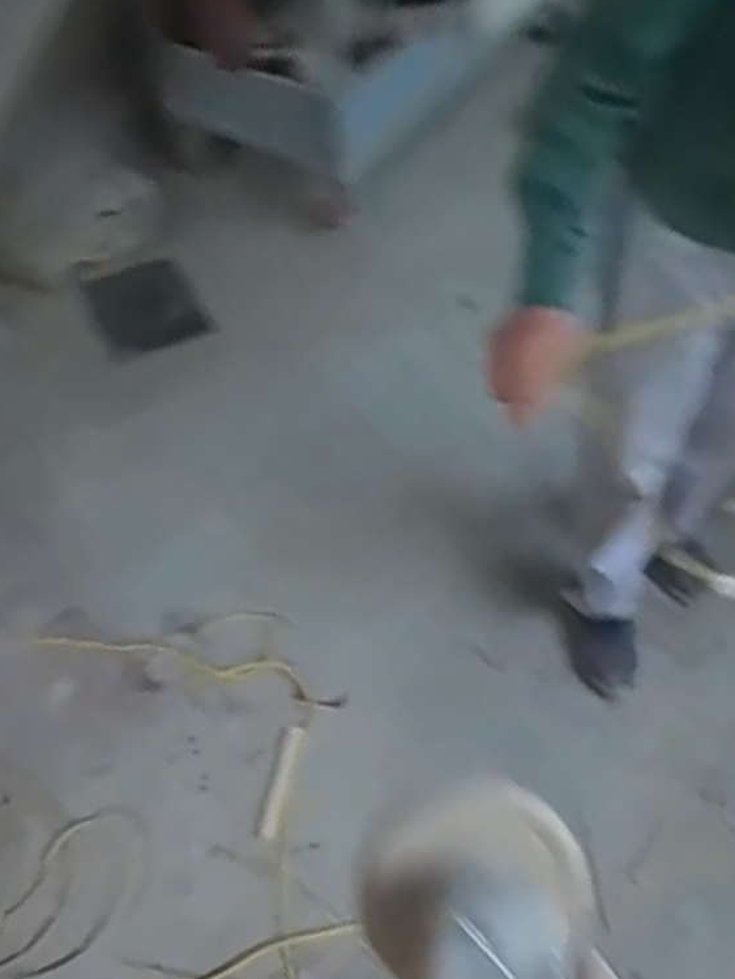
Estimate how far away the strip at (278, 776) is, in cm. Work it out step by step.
Edge pixels: (297, 724), (264, 841)
Actual size ≈ 20.7 cm
Apparent size = √((297 − 264)² + (841 − 724)²) = 122 px
Focal length ≈ 990 px
Distance from the camera = focal length × actual size ÷ apparent size = 990 × 20.7 ÷ 122 = 168.0 cm
